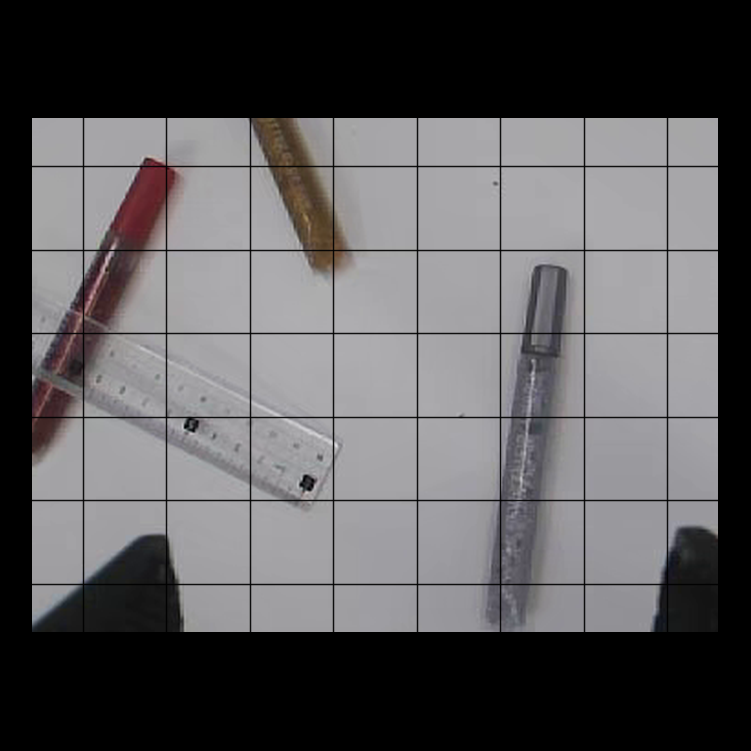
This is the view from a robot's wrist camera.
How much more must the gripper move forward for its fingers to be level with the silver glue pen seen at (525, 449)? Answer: ~17.2 centimeters
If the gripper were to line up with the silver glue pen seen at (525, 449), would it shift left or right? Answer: right
